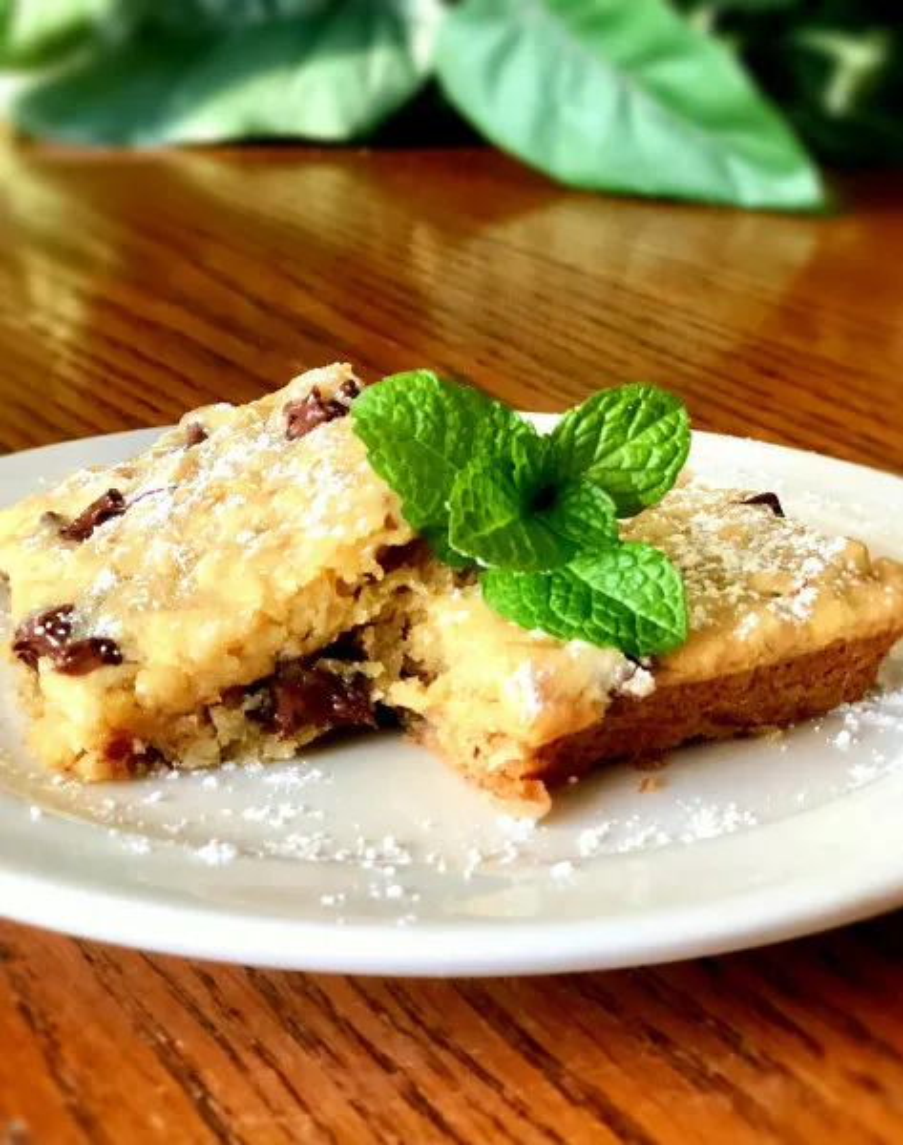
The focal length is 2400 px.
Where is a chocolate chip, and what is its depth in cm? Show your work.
Location: (310, 701)
Edge pixels: (249, 689), (371, 703)
Span in pixels = √((371 − 249)² + (703 − 689)²) = 123 px
True span ≈ 1.6 cm
Depth = focal length × true span / span in pixels = 2400 × 1.6 / 123 = 31.2 cm
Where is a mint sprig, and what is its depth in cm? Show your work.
Location: (537, 500)
Edge pixels: (361, 394), (682, 592)
Span in pixels = √((682 − 361)² + (592 − 394)²) = 377 px
True span ≈ 4.9 cm
Depth = focal length × true span / span in pixels = 2400 × 4.9 / 377 = 31.2 cm
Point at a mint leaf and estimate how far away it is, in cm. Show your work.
Location: (598, 600)
Edge pixels: (483, 594), (684, 605)
Span in pixels = √((684 − 483)² + (605 − 594)²) = 201 px
True span ≈ 2.5 cm
Depth = focal length × true span / span in pixels = 2400 × 2.5 / 201 = 29.9 cm
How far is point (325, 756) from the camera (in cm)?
31.4
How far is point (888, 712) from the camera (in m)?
0.322
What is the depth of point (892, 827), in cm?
28.5
